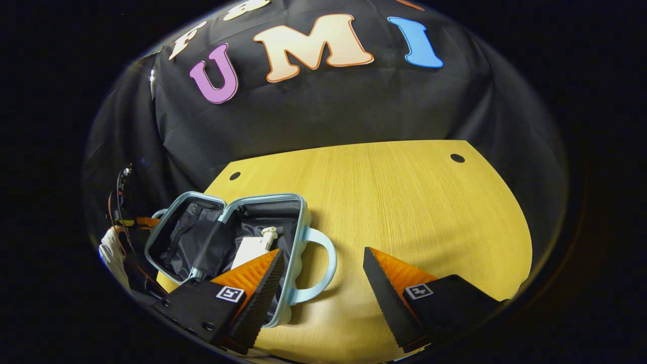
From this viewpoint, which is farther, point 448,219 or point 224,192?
point 224,192

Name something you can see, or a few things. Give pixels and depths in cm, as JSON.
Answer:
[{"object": "pale blue suitcase", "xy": [230, 237], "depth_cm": 33.1}, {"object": "wooden table", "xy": [404, 202], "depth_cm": 34.6}, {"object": "white pump bottle", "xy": [255, 247], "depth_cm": 30.3}]

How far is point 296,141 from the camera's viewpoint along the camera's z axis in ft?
2.03

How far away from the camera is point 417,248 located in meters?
0.25

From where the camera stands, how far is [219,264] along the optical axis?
0.27 meters

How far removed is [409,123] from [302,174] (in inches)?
17.57

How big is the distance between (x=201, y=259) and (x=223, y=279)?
277 mm

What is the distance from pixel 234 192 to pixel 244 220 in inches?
8.29

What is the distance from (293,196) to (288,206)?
0.095ft

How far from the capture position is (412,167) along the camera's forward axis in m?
0.43

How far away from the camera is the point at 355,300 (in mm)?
208

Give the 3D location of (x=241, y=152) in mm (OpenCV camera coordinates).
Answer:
(-389, -186, 684)

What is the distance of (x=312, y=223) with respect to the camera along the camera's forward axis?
365 millimetres

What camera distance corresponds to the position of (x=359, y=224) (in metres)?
0.34

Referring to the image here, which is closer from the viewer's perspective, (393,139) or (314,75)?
(314,75)

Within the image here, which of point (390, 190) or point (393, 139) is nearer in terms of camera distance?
point (390, 190)

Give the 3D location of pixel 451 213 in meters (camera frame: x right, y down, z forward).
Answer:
(0.300, 0.069, 0.282)

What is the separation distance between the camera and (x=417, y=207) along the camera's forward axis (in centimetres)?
32.7
